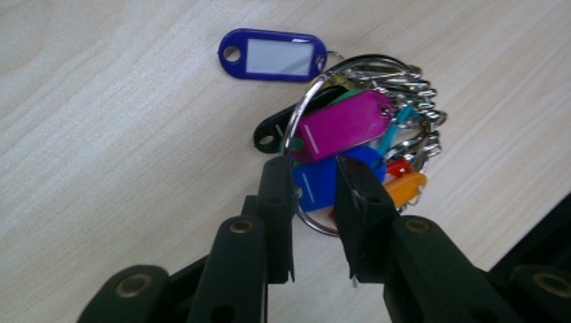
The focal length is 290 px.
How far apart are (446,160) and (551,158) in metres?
0.080

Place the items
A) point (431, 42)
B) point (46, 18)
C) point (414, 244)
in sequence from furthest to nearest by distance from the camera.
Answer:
1. point (431, 42)
2. point (46, 18)
3. point (414, 244)

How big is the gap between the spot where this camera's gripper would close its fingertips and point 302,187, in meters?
0.009

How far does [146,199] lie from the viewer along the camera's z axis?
130 mm

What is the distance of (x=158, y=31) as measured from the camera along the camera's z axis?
12.1 cm

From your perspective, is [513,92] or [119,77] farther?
[513,92]

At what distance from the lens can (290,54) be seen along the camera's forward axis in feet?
0.427

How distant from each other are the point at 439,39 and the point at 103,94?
164mm

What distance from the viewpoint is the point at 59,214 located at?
0.403 ft

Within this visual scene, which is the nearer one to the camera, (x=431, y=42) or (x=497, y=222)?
(x=431, y=42)

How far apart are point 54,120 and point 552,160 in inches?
10.78

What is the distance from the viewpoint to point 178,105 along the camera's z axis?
0.128 meters

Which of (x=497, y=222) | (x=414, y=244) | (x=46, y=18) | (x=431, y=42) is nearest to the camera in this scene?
(x=414, y=244)

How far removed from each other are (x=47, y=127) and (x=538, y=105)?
257mm

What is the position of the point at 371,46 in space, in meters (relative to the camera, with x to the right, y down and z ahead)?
(0.042, -0.057, 0.144)

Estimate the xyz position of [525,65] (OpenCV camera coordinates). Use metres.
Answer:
(0.140, -0.056, 0.169)

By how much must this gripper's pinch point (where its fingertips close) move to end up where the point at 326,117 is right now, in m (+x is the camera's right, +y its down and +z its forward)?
(0.007, -0.026, 0.007)

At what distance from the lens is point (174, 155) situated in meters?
0.130

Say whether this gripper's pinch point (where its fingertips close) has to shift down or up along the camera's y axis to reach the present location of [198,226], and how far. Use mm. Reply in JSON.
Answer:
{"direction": "down", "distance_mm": 23}

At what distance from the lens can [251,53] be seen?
4.93 inches

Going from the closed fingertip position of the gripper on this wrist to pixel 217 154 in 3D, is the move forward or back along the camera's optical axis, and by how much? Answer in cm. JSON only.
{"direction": "forward", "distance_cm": 2.1}

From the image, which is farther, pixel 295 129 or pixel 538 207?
pixel 538 207

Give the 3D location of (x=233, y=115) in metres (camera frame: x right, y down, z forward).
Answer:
(-0.024, -0.021, 0.134)

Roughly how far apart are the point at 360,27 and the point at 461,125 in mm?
81

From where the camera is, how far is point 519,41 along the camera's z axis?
0.165 meters

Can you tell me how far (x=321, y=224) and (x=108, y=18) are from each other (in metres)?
0.132

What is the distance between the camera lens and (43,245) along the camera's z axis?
0.123 meters
